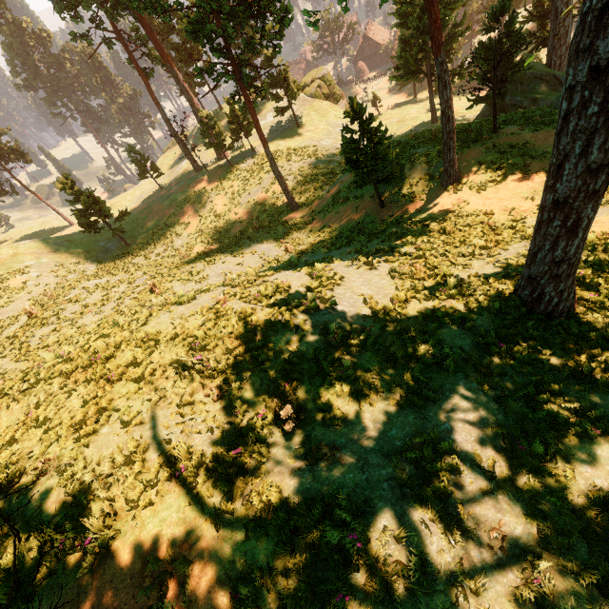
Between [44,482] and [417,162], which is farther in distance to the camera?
[417,162]

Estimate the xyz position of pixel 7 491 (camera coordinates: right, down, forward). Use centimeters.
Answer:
(-534, 336, 547)

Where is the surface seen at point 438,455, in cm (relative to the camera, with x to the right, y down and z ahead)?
(216, 244, 493)

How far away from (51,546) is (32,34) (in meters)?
103

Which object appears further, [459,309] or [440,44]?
[440,44]

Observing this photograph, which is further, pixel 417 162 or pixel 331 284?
pixel 417 162

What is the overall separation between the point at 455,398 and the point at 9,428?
9812 mm

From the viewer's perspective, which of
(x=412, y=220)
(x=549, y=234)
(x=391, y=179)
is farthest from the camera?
(x=391, y=179)

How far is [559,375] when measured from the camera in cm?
652

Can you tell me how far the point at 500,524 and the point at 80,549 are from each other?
6395 millimetres

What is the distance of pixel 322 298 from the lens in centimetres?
870

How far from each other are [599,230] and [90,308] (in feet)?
80.8

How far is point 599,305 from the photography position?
7742 mm

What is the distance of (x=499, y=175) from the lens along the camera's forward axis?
15258 millimetres

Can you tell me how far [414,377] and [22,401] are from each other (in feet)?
31.4

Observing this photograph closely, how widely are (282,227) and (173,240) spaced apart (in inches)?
525

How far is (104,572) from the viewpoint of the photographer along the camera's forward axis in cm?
451

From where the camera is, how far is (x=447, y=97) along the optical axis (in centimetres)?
1334

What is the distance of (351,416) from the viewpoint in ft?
19.9

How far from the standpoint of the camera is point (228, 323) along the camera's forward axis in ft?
26.8

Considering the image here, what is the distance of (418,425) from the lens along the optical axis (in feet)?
18.0

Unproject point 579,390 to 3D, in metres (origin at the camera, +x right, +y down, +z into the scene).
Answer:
(5.54, 1.73, 6.13)

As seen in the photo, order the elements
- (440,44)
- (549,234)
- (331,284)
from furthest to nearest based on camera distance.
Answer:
(440,44) → (331,284) → (549,234)
